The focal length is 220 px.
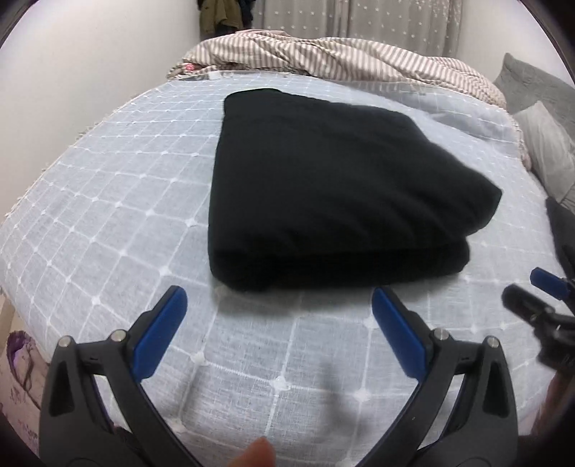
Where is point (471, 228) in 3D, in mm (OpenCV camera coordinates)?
(173, 1, 146)

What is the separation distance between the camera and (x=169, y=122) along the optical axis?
0.432 meters

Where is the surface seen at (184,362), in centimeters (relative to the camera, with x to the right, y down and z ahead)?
(-8.3, 11.5, 15.1)

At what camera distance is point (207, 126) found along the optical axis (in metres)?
0.408

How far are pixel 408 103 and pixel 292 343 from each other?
2.707 feet

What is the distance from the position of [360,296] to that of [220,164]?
0.182 m

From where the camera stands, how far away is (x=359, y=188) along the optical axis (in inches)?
6.21

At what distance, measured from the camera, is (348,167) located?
6.98 inches

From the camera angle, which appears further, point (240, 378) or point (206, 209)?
point (206, 209)

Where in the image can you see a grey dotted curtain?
[359,25]

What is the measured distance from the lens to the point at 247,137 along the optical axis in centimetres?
21.6

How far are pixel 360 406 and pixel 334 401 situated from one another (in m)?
0.025

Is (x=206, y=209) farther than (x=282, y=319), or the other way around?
(x=206, y=209)

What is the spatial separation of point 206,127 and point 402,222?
1.345 ft

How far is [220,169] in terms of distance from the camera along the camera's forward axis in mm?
190

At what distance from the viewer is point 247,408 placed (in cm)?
13.0

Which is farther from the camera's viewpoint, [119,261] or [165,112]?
[165,112]

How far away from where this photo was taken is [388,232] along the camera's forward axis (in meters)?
0.143

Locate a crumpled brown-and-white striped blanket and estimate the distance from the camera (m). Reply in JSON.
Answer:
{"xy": [323, 58], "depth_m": 0.647}
